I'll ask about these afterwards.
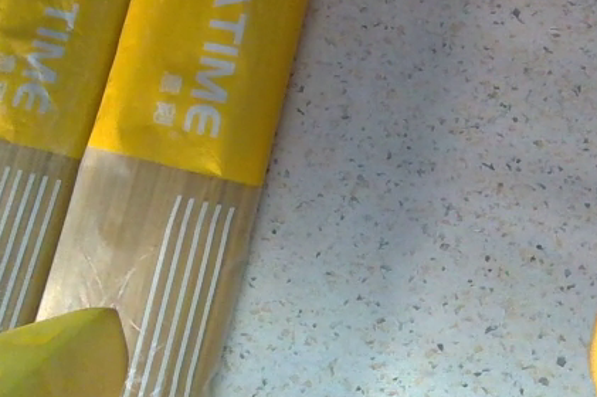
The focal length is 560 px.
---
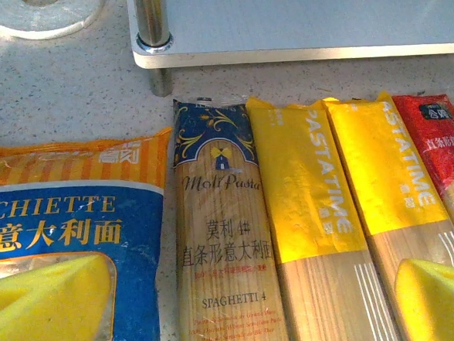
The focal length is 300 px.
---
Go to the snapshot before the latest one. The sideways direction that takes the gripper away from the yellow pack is right.
